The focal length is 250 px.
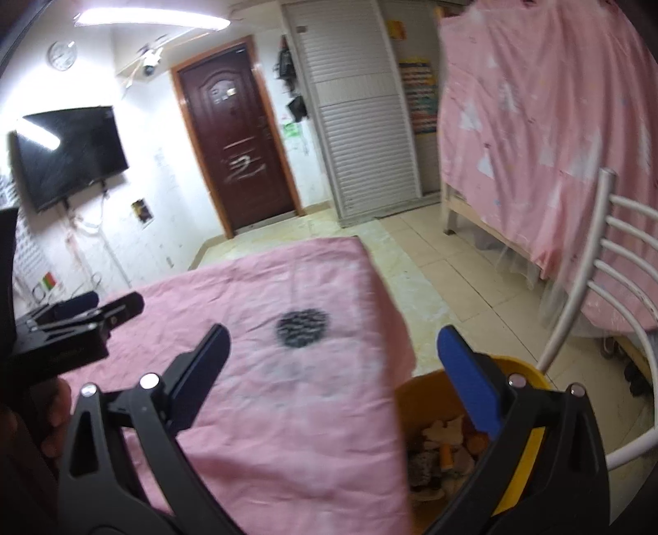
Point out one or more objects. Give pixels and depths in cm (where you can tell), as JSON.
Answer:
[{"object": "pink cloth", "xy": [287, 403], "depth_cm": 16.5}, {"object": "wall TV", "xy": [69, 152]}, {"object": "white slatted chair", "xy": [583, 275]}, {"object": "yellow bin", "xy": [427, 395], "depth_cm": 28.1}]

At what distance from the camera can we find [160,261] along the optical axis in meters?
1.694

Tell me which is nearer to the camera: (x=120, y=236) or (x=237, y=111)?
(x=120, y=236)

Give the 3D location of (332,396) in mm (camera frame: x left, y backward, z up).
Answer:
(1, -166, -100)

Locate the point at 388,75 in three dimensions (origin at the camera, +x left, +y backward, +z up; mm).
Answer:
(-444, -1597, 1475)

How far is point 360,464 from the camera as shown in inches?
4.60

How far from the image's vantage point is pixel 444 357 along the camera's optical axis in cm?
10.1

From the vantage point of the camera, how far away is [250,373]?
0.197 metres

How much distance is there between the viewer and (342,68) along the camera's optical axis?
1.530m

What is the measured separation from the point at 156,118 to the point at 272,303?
2794mm

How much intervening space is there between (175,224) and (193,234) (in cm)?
35.1

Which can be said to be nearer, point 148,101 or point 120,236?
point 120,236

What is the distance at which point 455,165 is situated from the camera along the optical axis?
135.4 cm

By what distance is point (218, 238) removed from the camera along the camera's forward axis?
8.773 ft

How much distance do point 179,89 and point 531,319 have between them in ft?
10.990

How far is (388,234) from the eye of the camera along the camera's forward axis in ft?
6.295

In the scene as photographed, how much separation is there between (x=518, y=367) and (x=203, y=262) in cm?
261.4

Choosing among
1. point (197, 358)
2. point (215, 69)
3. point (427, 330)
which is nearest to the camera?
point (197, 358)
